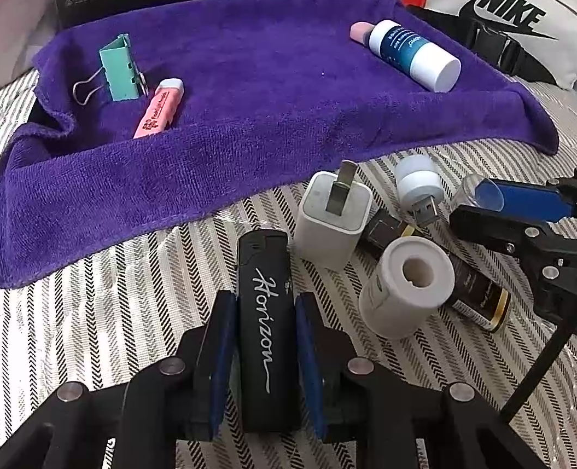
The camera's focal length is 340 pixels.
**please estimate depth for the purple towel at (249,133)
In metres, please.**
Roughly 0.137 metres from the viewpoint.

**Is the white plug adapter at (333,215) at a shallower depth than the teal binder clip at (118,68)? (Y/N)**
Y.

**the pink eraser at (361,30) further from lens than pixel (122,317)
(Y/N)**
Y.

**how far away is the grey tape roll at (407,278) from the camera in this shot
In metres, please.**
About 0.117 metres.

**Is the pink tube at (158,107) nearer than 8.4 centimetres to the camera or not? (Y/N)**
N.

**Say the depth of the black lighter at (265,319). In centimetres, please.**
About 11.6 centimetres.

